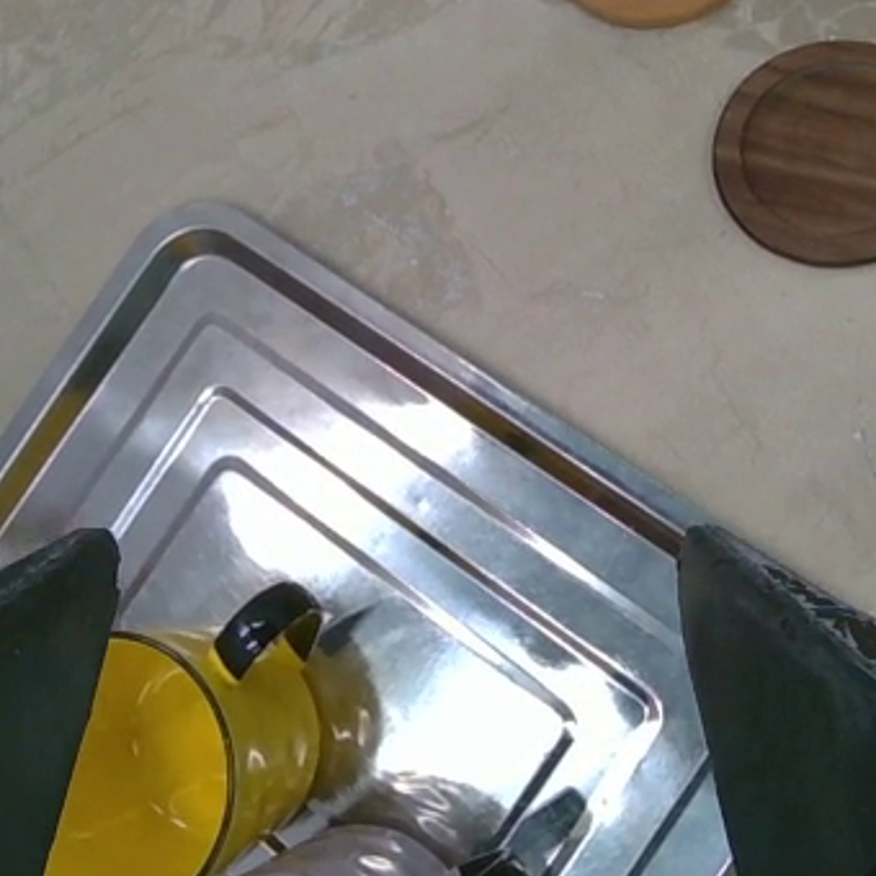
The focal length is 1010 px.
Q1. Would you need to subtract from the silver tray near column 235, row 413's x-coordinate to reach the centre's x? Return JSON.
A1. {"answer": "no"}

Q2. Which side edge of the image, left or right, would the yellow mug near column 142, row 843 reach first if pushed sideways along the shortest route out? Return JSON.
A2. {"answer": "left"}

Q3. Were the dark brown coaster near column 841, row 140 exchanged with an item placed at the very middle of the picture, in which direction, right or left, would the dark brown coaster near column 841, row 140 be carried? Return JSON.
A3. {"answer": "left"}

